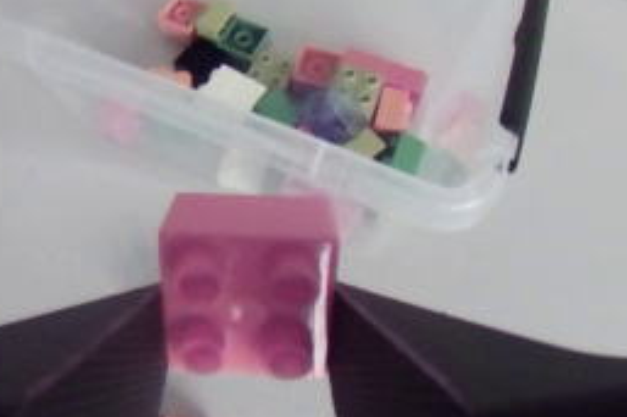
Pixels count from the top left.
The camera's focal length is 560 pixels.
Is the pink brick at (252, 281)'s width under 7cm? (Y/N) Y
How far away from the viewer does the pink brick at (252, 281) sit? That's 0.094m.
